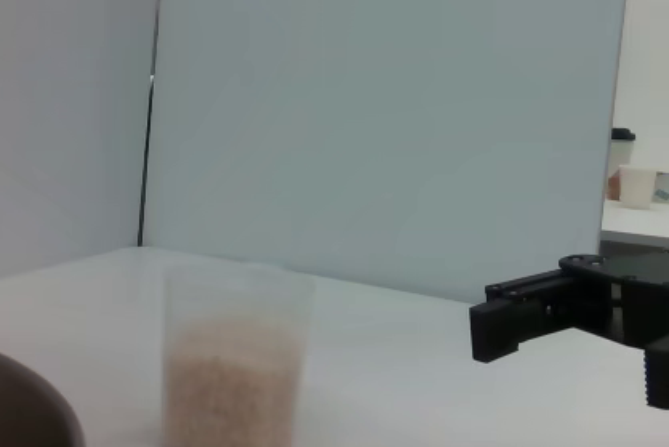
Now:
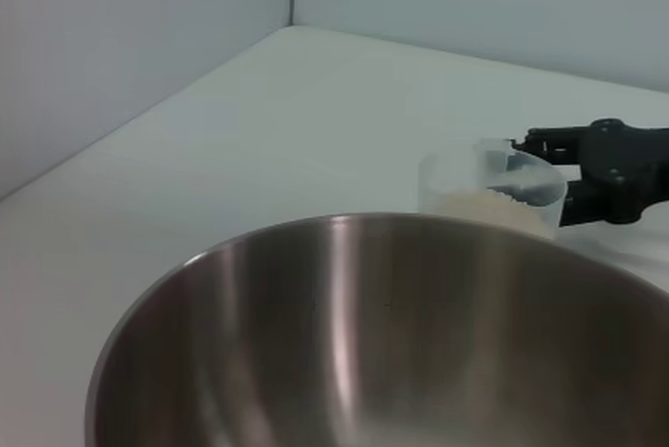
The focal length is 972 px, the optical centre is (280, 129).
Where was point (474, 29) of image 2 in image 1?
[315, 247]
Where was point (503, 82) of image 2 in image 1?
[337, 292]
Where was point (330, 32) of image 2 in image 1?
[177, 253]
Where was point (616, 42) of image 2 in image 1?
[449, 257]
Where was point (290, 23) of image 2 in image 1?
[136, 245]
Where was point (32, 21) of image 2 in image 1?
out of view
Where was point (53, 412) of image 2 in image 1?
out of view
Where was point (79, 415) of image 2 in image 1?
out of view
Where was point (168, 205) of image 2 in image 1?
out of view
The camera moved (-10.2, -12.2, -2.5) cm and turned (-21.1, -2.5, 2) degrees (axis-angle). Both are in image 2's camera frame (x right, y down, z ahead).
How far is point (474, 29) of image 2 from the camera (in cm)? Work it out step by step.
Same point in image 1: (315, 247)
Lens distortion: small
With the camera's turn undone = (315, 247) rotated by (21.1, 2.5, -2) degrees = (357, -119)
Disparity in y = -119 - 29 = -148 px
Pixels from centre = -119 - 129 = -248 px
Depth = (focal length × move down - pixels from centre × move ahead) / disparity = (972 × (-12.2) - (-248) × (-2.5)) / (-148) = (-11858.4 - 620) / (-148) = -12478.4 / (-148) = 84.3 cm
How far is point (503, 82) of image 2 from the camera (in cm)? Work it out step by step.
Same point in image 1: (337, 292)
Lens distortion: small
With the camera's turn undone = (337, 292) rotated by (21.1, 2.5, -2) degrees = (380, -73)
Disparity in y = -73 - 82 = -155 px
Pixels from centre = -73 - 129 = -202 px
Depth = (focal length × move down - pixels from centre × move ahead) / disparity = (972 × (-12.2) - (-202) × (-2.5)) / (-155) = (-11858.4 - 505) / (-155) = -12363.4 / (-155) = 79.8 cm
